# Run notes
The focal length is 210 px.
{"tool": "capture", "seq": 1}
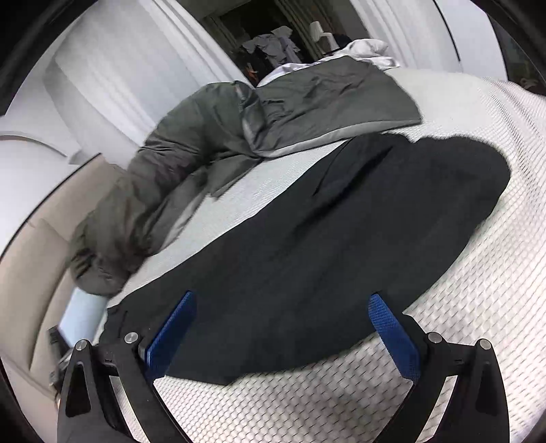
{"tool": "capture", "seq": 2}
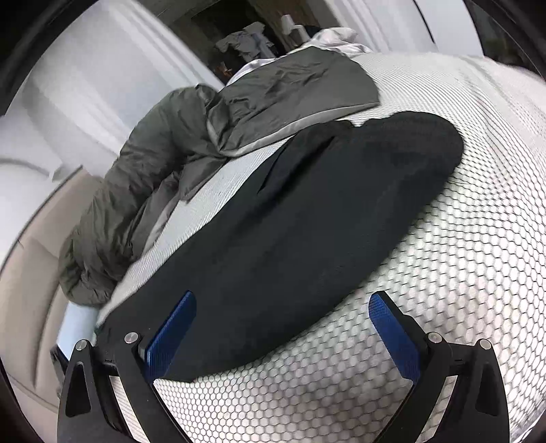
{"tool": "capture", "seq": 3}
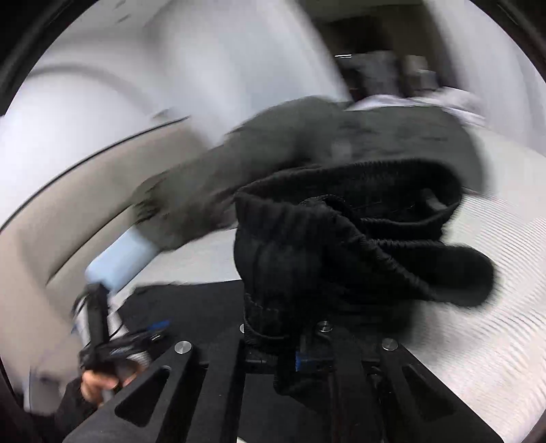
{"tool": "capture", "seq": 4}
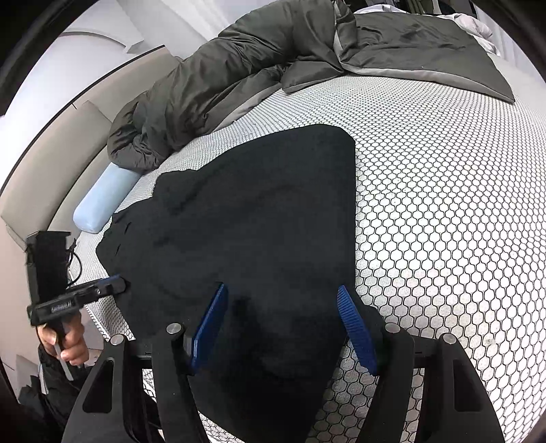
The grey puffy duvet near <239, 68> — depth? 58.5 centimeters
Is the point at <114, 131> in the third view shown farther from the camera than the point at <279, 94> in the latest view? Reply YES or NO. YES
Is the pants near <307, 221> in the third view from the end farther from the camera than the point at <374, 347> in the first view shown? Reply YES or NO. YES
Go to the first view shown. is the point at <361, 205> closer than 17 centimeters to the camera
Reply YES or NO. NO
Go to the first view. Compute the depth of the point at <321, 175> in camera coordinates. 30.7 centimeters
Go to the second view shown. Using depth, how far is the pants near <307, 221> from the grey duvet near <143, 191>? 76.2 centimeters
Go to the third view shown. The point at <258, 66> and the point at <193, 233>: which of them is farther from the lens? the point at <258, 66>
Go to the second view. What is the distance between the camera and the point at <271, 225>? 24.7 centimeters
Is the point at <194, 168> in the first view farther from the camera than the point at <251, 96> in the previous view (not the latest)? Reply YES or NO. NO
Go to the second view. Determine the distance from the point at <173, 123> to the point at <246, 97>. 29.1 centimeters
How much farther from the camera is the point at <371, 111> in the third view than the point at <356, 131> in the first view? 43.6 centimeters
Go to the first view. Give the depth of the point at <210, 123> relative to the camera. 63.6 centimeters
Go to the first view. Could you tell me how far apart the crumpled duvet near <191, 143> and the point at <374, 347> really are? 82.6 centimeters
